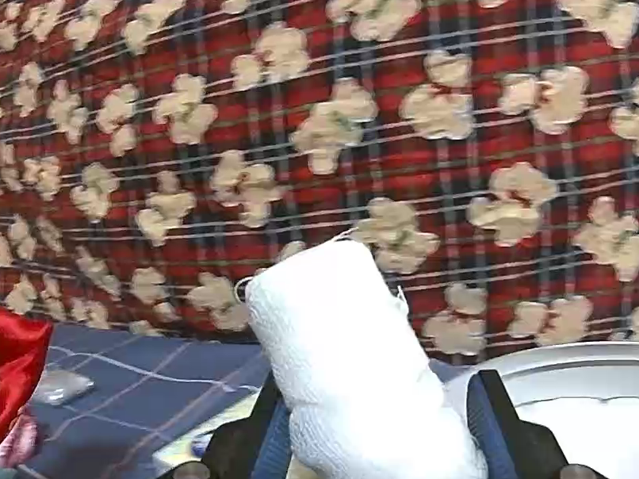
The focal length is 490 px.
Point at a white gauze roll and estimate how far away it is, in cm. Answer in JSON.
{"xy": [399, 463], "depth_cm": 9.1}
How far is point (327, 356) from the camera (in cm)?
9.6
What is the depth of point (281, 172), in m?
0.438
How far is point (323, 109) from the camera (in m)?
0.413
